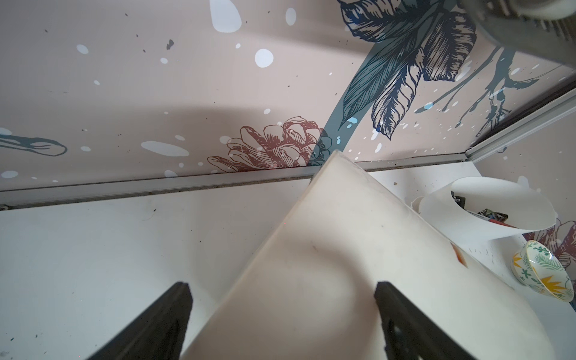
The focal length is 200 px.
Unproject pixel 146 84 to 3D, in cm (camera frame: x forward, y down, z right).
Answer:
(23.0, -9.7, -15.7)

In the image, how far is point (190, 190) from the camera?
358mm

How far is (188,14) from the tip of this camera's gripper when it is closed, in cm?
23.2

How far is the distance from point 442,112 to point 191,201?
1.946ft

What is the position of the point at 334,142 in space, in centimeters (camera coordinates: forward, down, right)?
(44.9, -7.0, 11.1)

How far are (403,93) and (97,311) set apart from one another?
22.40 inches

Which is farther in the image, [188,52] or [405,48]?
[405,48]

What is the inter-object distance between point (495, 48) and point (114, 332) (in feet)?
2.316

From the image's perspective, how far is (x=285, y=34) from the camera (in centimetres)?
23.2

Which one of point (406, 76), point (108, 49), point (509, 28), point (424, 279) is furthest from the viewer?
point (406, 76)

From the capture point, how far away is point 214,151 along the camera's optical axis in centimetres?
35.4

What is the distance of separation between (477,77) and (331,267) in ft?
1.796

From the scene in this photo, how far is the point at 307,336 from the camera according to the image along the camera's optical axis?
8.5 centimetres

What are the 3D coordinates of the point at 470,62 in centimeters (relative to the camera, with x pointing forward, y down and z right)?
(37.2, -19.5, 34.4)

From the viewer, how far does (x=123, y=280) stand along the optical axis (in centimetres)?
26.4

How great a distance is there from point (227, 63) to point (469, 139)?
81.4 cm

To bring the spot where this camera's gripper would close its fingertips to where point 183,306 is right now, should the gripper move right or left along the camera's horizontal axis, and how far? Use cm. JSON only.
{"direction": "left", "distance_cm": 4.5}

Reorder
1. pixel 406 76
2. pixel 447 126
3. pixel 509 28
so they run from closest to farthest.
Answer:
pixel 509 28
pixel 406 76
pixel 447 126

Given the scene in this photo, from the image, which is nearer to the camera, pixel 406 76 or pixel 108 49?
pixel 108 49

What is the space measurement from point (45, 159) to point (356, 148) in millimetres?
547

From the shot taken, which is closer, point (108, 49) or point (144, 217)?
point (108, 49)

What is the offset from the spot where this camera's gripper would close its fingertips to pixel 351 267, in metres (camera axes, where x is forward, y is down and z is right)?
(0.012, -0.005, 0.035)

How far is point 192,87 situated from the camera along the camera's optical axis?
250 mm

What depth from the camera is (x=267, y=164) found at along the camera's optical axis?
0.428 m

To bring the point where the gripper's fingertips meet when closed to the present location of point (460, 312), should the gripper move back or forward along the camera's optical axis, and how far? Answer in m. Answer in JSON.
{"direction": "forward", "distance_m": 0.018}

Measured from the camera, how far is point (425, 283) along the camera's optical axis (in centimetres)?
11.6

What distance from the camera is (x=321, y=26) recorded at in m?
0.237
